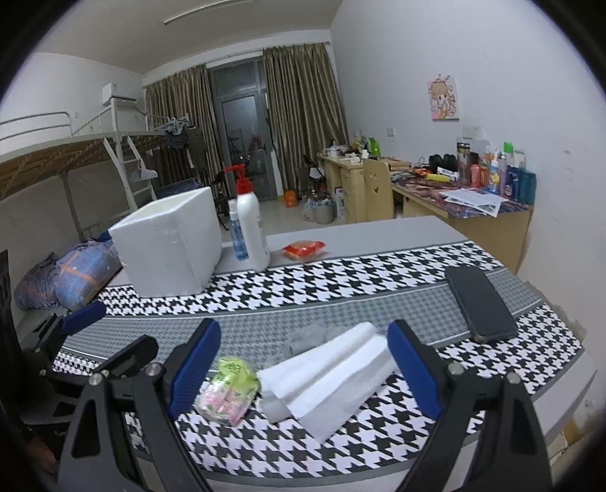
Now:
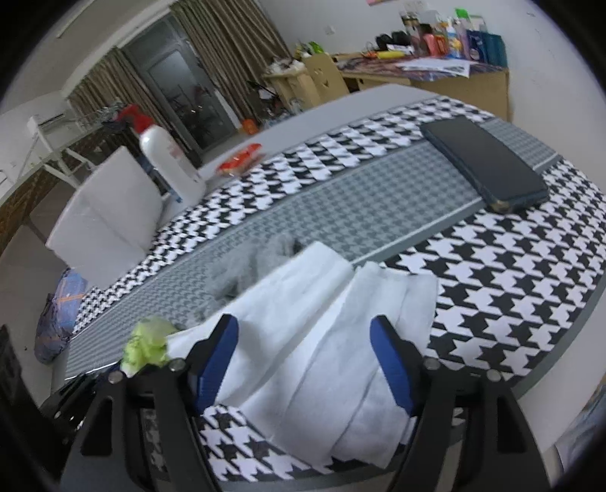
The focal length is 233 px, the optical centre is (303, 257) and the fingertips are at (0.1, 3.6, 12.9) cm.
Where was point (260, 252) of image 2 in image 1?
[329, 335]
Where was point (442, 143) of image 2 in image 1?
[455, 287]
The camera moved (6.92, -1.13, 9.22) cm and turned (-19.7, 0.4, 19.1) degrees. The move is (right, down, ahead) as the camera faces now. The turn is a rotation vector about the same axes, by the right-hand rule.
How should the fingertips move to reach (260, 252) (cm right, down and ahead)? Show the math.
Same point in image 1: (329, 335)
Lens distortion: small
With the camera's turn undone = (329, 335) rotated by (19.7, -0.4, -19.1) degrees = (336, 242)
Shift in x = 336 - 260 = 76 px
Pixels from centre = 336 - 303 = 33 px
Depth = (focal length × move right - pixels from centre × move ahead) / shift = (233 × 6.92 - 33 × 9.22) / 76 = (1612.36 - 304.26) / 76 = 1308.1 / 76 = 17.2 cm
Right of the camera = (x - centre x) × depth / focal length = (260 - 303) × 17.2 / 233 = -3.2 cm
Down from the camera = (y - centre y) × depth / focal length = (252 - 257) × 17.2 / 233 = -0.4 cm
Offset = (right, down, depth) - fingertips = (-3.2, -0.4, 17.2) - (0.1, 3.6, 12.9) = (-3.3, -4.0, 4.3) cm
Between the fingers? no
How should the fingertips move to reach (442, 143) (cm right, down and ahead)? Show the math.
Same point in image 1: (455, 287)
Lens distortion: too large to triangulate
Depth ≈ 18.5 cm
Right of the camera ≈ 14.2 cm
Down from the camera ≈ -11.7 cm
Offset = (right, down, depth) - fingertips = (14.2, -11.7, 18.5) - (0.1, 3.6, 12.9) = (14.1, -15.3, 5.6) cm
Between the fingers? no
